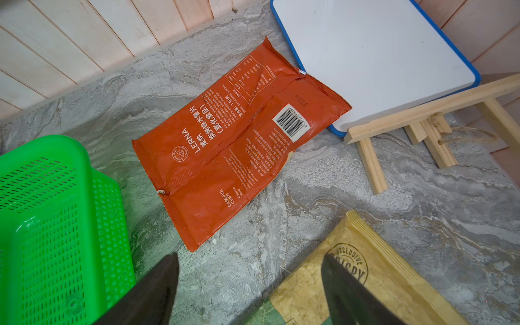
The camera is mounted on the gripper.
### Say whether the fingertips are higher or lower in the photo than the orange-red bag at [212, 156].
lower

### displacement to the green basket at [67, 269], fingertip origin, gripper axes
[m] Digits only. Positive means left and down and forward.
[0.268, 0.165, 0.106]

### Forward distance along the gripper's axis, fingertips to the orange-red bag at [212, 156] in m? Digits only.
0.200

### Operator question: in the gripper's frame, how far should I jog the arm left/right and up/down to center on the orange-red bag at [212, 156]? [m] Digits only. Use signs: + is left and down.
[0.063, 0.037]

